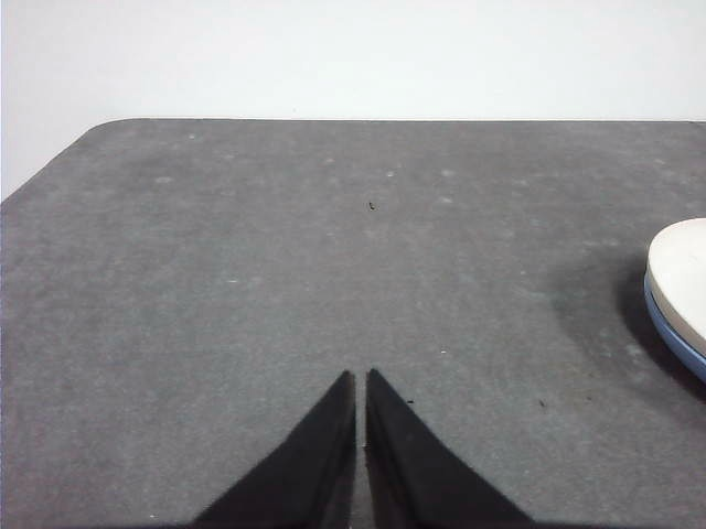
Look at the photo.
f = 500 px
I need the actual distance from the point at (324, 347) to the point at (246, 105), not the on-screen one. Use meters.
0.481 meters
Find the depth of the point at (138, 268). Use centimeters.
37.8 centimeters
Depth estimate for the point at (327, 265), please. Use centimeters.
39.1 centimeters
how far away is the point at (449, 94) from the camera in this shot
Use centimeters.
70.2 centimeters
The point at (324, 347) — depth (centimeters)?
31.0 centimeters
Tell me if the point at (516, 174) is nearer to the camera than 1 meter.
yes
